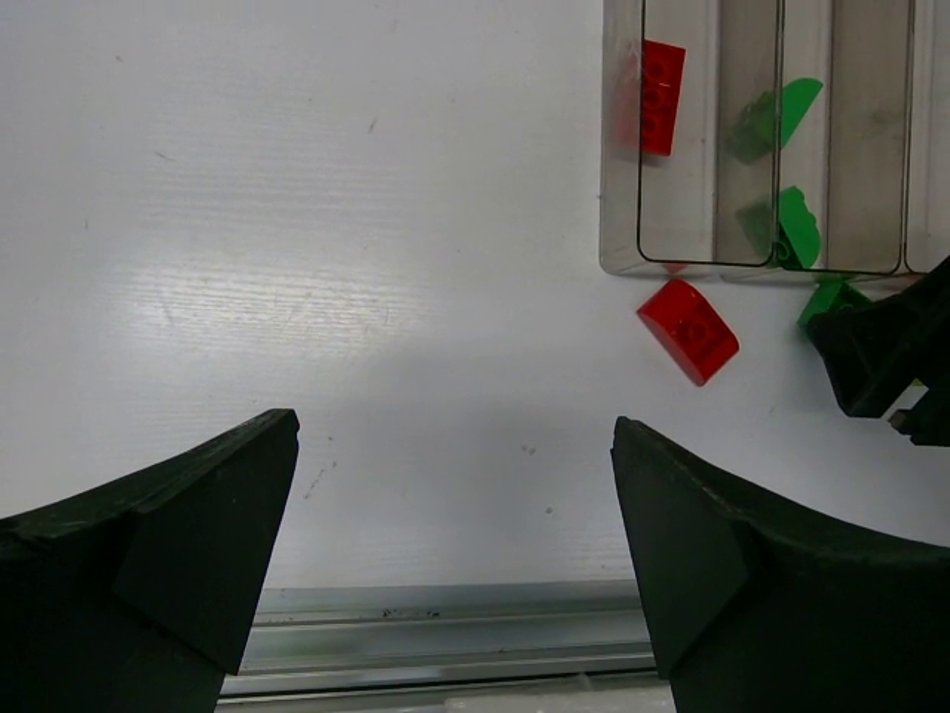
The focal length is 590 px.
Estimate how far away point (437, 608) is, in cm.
35.0
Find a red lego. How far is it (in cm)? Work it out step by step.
Position in the image: (677, 312)
Endpoints: (658, 291), (720, 366)
Size in the image = sqrt((720 - 658)^2 + (366 - 291)^2) = 97 px
Actual size ≈ 5.8 cm
Distance from the camera = focal length * actual size / size in the image = 590 * 5.8 / 97 = 35.3 cm
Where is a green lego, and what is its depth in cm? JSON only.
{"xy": [750, 140], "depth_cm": 35.2}
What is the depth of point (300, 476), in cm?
33.5
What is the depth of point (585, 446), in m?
0.360
